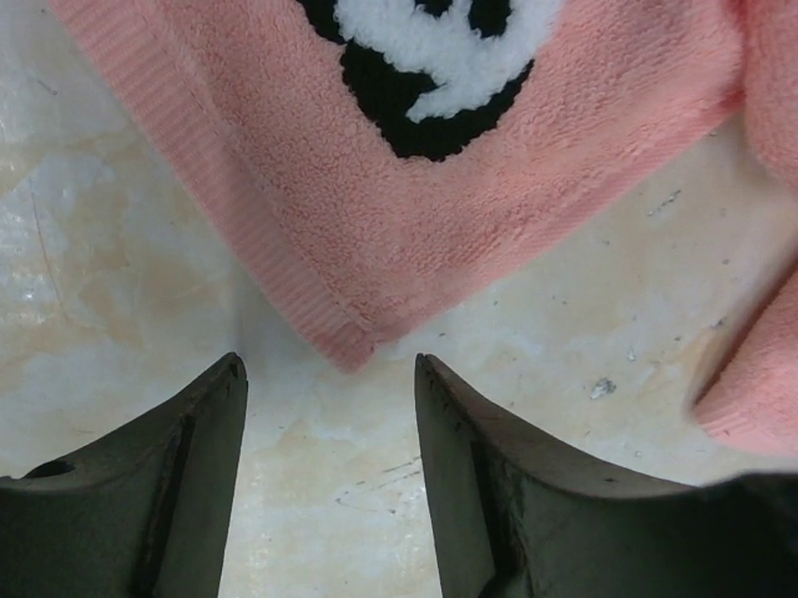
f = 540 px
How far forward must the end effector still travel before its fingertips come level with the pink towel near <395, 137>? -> 31 millimeters
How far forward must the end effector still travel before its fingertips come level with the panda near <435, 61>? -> 35 millimeters
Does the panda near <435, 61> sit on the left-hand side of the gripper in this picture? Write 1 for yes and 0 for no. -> 0
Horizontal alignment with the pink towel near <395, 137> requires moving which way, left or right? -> Right
